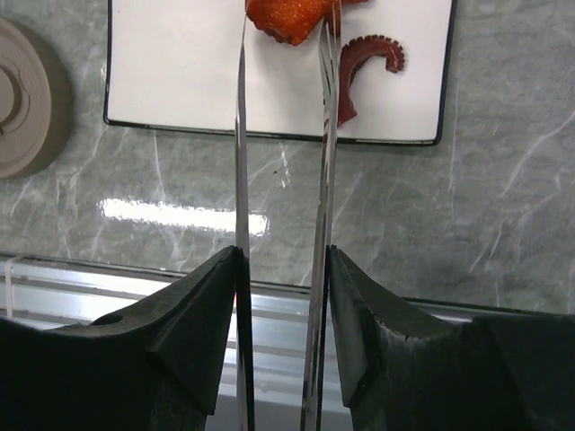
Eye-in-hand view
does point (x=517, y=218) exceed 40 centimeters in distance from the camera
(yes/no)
no
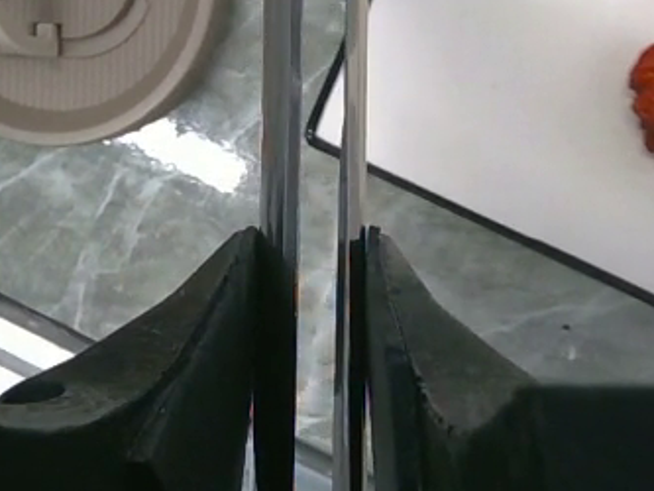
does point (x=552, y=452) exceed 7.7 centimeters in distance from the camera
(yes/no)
no
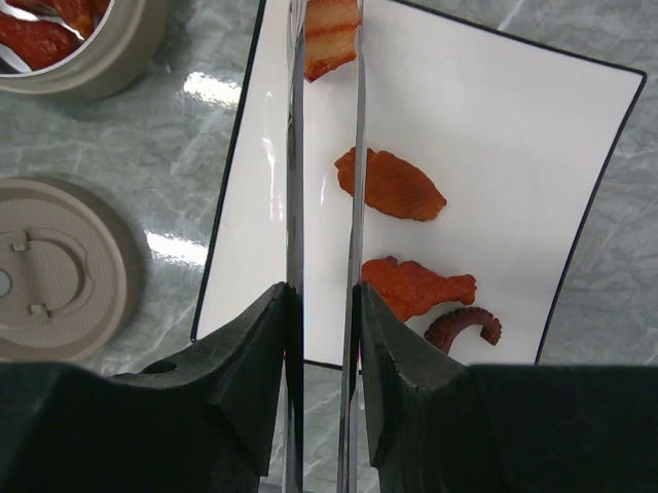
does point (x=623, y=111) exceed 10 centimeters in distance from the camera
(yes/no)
yes
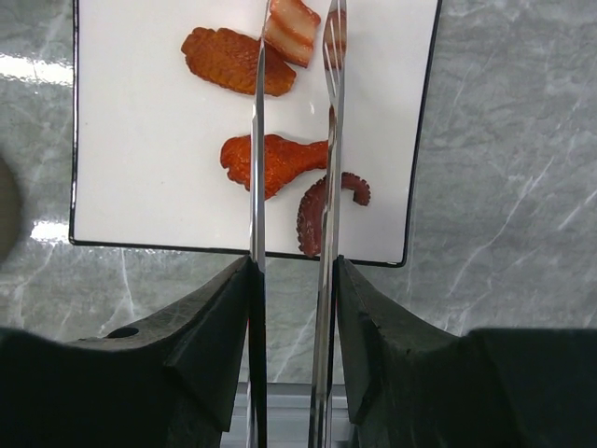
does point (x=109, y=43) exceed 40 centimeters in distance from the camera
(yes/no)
no
